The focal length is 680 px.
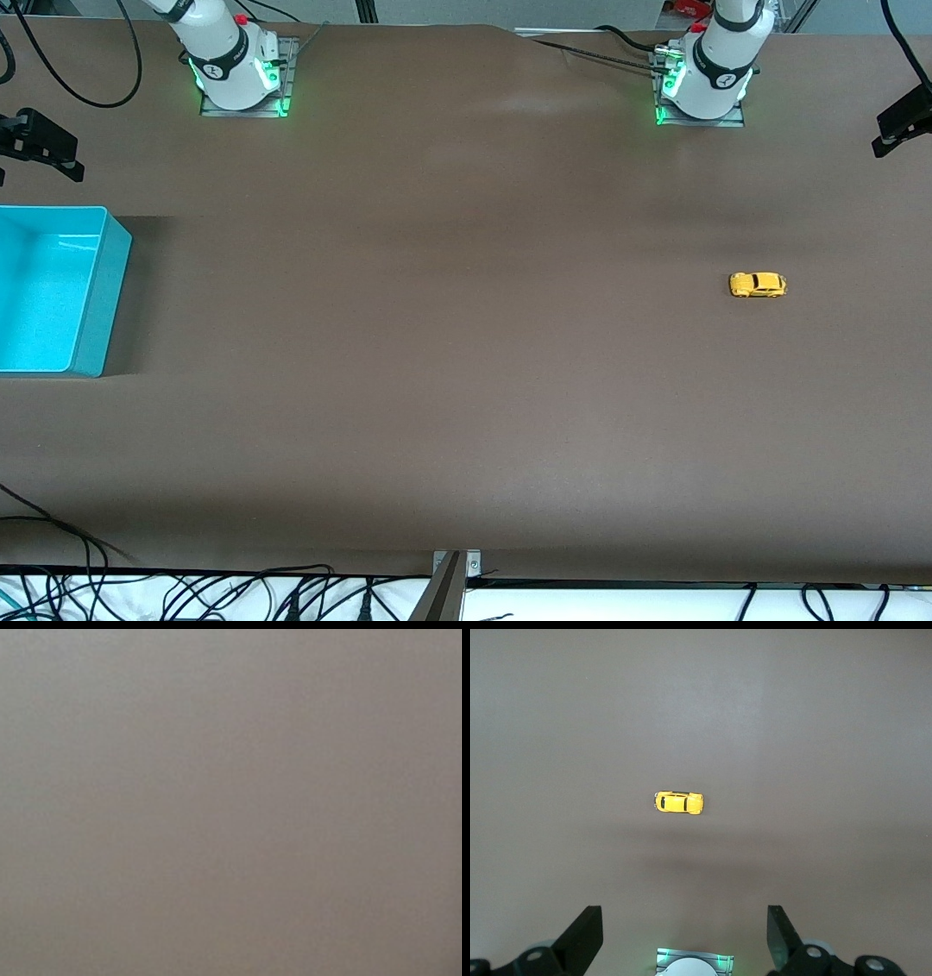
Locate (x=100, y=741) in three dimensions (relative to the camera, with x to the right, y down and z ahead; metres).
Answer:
(-0.117, -0.055, 0.645)

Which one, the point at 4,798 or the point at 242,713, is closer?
the point at 242,713

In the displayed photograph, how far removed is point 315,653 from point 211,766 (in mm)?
140

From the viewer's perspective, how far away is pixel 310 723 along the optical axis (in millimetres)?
609

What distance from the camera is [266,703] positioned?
61.3cm

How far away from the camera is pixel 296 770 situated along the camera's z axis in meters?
0.617

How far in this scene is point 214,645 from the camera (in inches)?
24.14

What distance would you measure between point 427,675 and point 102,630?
29.2cm

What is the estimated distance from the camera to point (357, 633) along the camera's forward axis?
589mm

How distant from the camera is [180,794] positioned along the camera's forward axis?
640mm

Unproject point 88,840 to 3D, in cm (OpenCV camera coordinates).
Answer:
(-13.1, 3.6, 66.3)

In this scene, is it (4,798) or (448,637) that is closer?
(448,637)

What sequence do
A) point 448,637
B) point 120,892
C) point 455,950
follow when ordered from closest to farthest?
point 448,637, point 455,950, point 120,892

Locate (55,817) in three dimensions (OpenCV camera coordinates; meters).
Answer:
(-0.162, 0.014, 0.665)

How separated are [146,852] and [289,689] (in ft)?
0.666

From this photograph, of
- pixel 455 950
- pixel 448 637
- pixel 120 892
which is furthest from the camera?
pixel 120 892

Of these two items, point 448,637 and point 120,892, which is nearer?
point 448,637

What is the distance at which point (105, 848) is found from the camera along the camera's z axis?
2.170 feet

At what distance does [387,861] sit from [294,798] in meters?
0.104

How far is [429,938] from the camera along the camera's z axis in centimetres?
62.1

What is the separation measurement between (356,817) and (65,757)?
273 millimetres

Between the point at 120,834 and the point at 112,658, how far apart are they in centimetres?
16.2

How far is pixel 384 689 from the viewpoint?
593 mm
